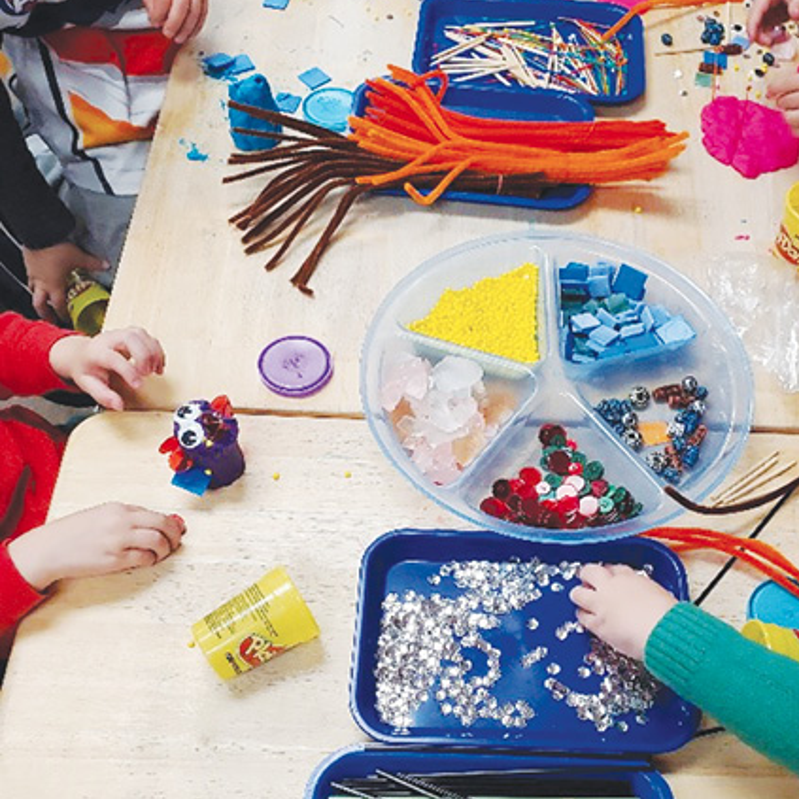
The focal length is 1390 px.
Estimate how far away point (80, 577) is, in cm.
101.3
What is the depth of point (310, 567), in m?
1.03
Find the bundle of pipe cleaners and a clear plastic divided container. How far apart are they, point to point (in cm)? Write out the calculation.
Bundle of pipe cleaners: pixel (425, 161), depth: about 122.2 cm
Clear plastic divided container: pixel (565, 380), depth: about 113.7 cm
Difference across the image: about 23.3 cm
Depth difference = 122.2 - 113.7 = 8.5 cm
Distance = sqrt(difference across the image^2 + depth difference^2) = sqrt(23.3^2 + 8.5^2) = 24.8 cm
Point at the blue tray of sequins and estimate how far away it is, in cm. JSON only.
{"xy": [503, 648], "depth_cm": 101.6}
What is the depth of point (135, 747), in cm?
95.2
